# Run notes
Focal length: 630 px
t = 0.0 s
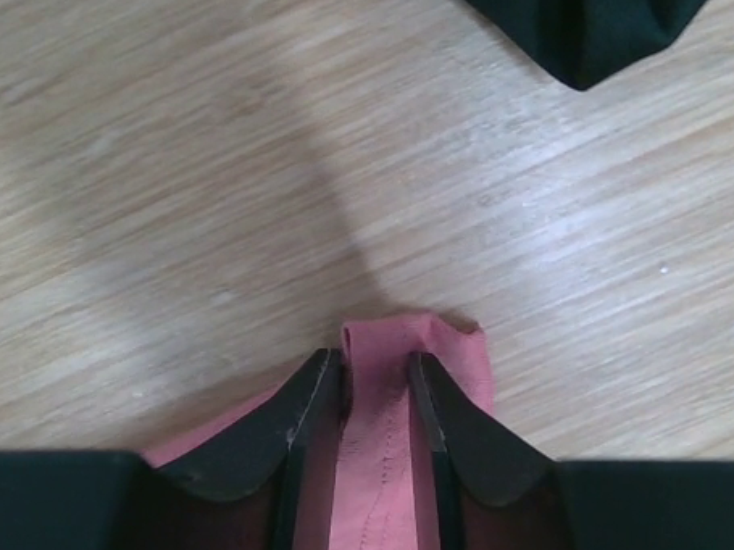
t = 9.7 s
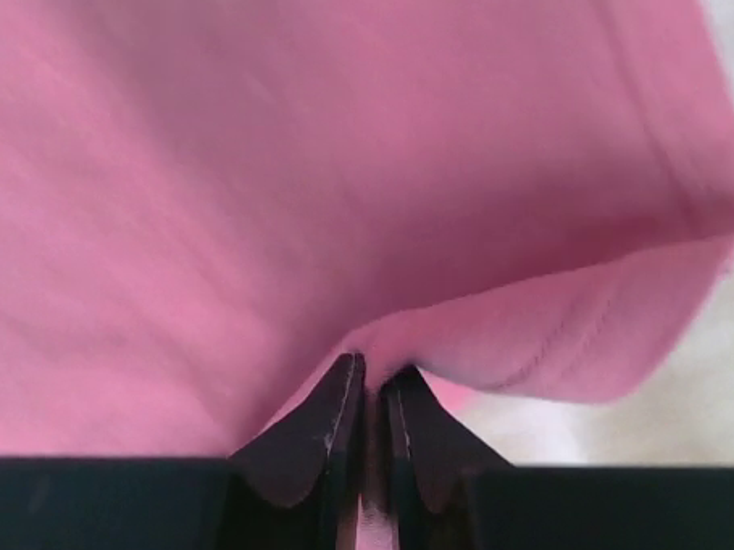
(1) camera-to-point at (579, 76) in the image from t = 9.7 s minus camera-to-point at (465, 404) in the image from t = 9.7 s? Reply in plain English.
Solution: Approximately -46 mm.
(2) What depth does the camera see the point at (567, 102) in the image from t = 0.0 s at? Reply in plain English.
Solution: Approximately 136 mm.
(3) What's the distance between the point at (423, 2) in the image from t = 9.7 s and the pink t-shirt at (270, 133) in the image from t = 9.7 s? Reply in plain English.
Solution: 47 mm or so.
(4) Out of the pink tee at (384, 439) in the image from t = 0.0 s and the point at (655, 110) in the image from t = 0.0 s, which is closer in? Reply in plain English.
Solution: The point at (655, 110) in the image from t = 0.0 s, it seems.
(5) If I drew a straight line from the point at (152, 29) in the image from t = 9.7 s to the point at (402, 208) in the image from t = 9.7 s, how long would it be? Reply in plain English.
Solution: Looks like 73 mm.
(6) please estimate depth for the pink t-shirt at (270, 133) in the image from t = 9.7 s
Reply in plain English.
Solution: 158 mm from the camera.
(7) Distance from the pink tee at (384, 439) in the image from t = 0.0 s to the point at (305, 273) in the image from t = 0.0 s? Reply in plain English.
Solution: 49 mm
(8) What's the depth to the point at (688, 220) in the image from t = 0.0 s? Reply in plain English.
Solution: Depth: 146 mm.
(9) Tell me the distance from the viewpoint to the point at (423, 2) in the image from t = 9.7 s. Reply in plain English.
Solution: Looks like 142 mm.
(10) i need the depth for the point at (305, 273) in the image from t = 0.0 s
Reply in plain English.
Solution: About 145 mm.
